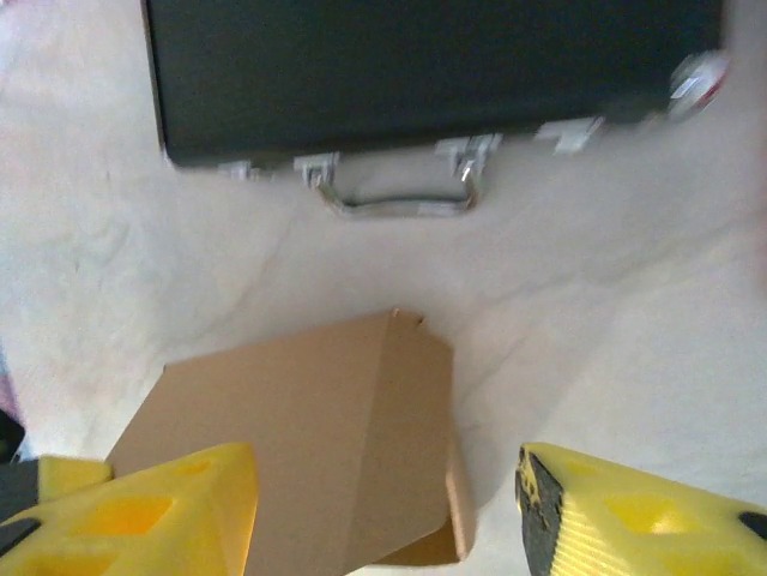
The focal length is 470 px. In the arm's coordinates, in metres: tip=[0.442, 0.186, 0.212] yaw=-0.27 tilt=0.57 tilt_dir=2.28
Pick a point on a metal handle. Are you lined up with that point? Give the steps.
Metal handle: pixel (402, 198)
Going straight down, the gripper lands at: (548, 302)
Offset right in the image ≈ -0.086 m
Offset up in the image ≈ 0.059 m
Image right, in the arm's axes = (cos(yaw), sin(yaw)) = (cos(-0.27), sin(-0.27)) = (0.964, -0.267)
Image up, in the arm's axes = (-sin(yaw), cos(yaw)) = (0.267, 0.964)
Move = offset right · image right + offset up · image up = -0.086 · (0.964, -0.267) + 0.059 · (0.267, 0.964) = (-0.067, 0.080) m
New position = tip + move = (0.442, 0.186) + (-0.067, 0.080) = (0.375, 0.266) m
Length of the move = √((-0.067)² + 0.080²) = 0.104 m
Lined up (within 0.02 m)? 0.104 ≥ 0.02, so no
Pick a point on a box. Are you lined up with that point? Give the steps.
Box: pixel (312, 444)
Going straight down, the gripper lands at: (548, 302)
Offset right in the image ≈ -0.090 m
Offset up in the image ≈ -0.059 m
Image right, in the arm's axes = (cos(yaw), sin(yaw)) = (cos(-0.27), sin(-0.27)) = (0.964, -0.267)
Image up, in the arm's axes = (-sin(yaw), cos(yaw)) = (0.267, 0.964)
Move = offset right · image right + offset up · image up = -0.090 · (0.964, -0.267) + (-0.059) · (0.267, 0.964) = (-0.103, -0.033) m
New position = tip + move = (0.442, 0.186) + (-0.103, -0.033) = (0.339, 0.153) m
Length of the move = √((-0.103)² + (-0.033)²) = 0.108 m
Lined up (within 0.02 m)? 0.108 ≥ 0.02, so no
